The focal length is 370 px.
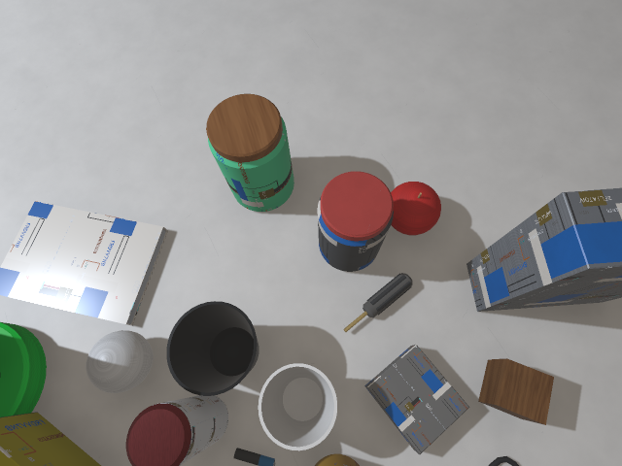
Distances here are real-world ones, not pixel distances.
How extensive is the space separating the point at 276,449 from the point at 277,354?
3.94 inches

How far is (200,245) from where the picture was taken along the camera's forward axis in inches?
19.51

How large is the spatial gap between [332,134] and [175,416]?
0.414 m

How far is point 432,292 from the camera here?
46.3 centimetres

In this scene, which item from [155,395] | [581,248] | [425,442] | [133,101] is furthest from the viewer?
[133,101]

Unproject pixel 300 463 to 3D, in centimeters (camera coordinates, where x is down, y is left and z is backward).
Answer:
(25.2, 1.1, -40.3)

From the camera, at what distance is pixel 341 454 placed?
39.7 centimetres

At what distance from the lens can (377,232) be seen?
361 mm

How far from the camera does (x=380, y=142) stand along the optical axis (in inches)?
21.36

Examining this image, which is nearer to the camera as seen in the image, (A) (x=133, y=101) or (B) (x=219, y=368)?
(B) (x=219, y=368)

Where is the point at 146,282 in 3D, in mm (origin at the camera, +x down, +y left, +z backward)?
(63, 213, -477)

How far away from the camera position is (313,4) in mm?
646

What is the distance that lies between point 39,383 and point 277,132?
15.73 inches

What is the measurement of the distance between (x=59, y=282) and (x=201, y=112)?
0.309m

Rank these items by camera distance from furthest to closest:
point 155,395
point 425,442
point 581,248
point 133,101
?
1. point 133,101
2. point 155,395
3. point 425,442
4. point 581,248

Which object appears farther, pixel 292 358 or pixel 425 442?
pixel 292 358

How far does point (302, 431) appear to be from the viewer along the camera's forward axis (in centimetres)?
37.5

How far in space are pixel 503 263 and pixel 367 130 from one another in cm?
27.6

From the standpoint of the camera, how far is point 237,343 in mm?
445

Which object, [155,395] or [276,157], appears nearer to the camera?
[276,157]

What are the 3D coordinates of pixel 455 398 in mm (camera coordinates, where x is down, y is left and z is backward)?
(177, -154, -393)

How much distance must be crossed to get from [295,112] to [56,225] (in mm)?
370

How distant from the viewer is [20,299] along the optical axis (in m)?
0.461
